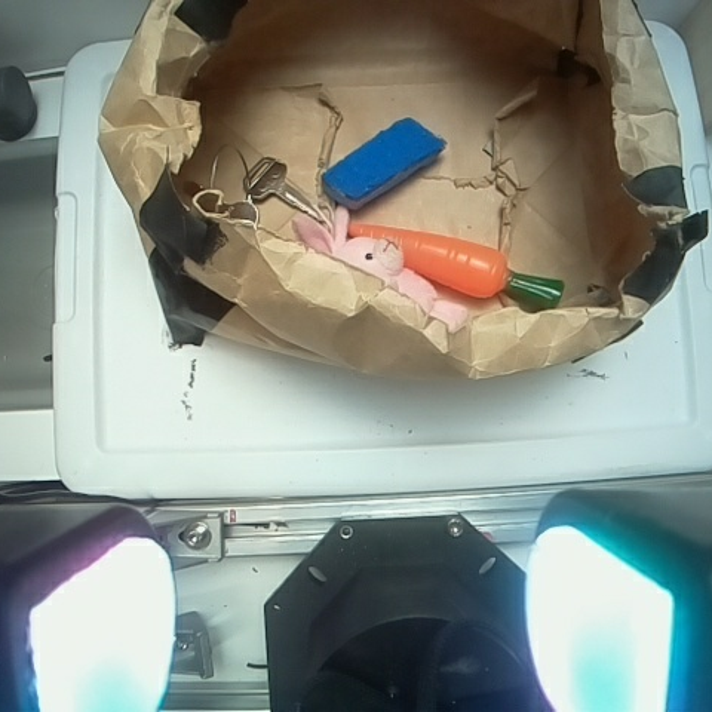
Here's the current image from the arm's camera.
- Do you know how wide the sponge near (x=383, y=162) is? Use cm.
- 3.1 centimeters
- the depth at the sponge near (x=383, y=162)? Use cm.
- 28.1 centimeters
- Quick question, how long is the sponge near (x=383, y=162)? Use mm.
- 72 millimeters
